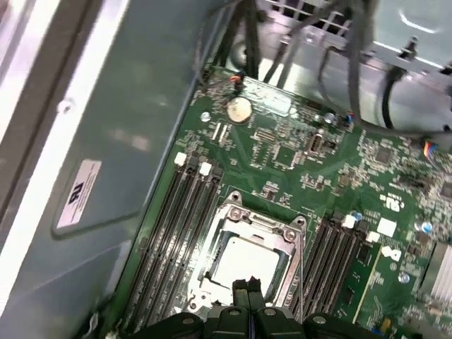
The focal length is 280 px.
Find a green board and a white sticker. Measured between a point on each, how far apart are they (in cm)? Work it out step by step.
Green board: at (358, 172), depth: about 22.5 cm
White sticker: at (78, 199), depth: about 12.0 cm
Offset across the image: about 17.2 cm
Depth offset = 22.5 - 12.0 = 10.5 cm
Straight-line distance = sqrt(offset across the image^2 + depth offset^2) = sqrt(17.2^2 + 10.5^2) = 20.2 cm
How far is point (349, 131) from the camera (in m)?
0.227
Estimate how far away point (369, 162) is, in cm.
22.5
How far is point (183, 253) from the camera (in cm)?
22.4
